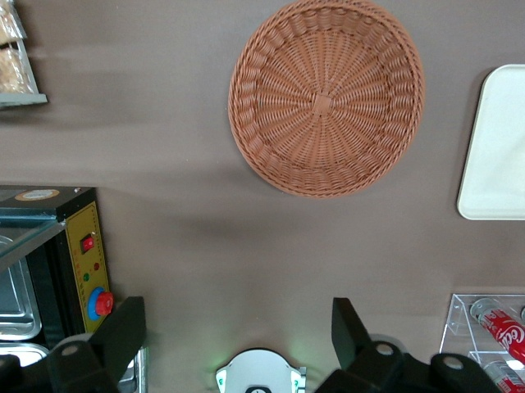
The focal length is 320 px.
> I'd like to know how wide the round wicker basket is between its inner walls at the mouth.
27.5 cm
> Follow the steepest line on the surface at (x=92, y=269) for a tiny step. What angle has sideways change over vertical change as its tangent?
2 degrees
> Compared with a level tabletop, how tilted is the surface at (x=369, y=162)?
53 degrees
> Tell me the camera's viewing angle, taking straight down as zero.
18 degrees
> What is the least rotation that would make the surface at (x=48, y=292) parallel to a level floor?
12 degrees
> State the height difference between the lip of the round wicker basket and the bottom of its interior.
4.8 cm
